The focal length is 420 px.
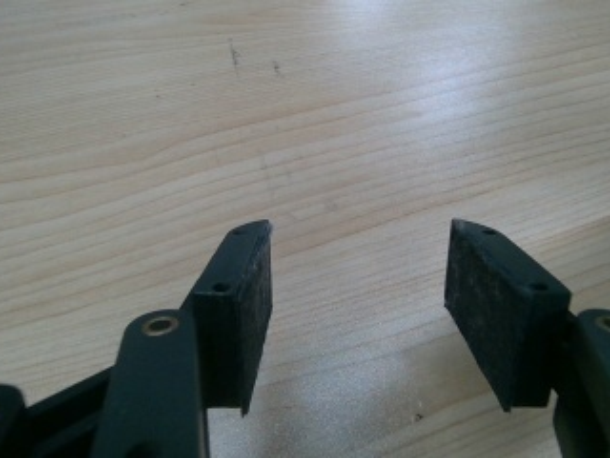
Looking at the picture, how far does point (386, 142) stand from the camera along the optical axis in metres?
0.186

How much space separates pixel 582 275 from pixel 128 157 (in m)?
0.189

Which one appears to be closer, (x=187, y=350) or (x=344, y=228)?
(x=187, y=350)

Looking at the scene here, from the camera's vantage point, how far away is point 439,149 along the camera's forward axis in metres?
0.181

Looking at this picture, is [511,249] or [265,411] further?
[265,411]

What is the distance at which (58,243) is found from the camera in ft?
0.531

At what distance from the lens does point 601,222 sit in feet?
0.503

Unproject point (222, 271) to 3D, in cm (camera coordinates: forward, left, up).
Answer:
(8.0, 1.6, -0.8)

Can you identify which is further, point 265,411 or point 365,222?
point 365,222

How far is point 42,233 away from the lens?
165 mm

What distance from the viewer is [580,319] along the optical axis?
0.218 ft

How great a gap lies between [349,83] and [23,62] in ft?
0.617

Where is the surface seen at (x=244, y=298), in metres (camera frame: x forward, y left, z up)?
(0.077, 0.011, -0.013)

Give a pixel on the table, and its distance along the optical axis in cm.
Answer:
[408,58], 22.5 cm

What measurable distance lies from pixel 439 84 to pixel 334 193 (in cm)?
9.1

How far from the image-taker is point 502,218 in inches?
6.19

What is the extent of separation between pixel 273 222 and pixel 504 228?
8.8 centimetres

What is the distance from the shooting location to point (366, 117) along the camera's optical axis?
197mm
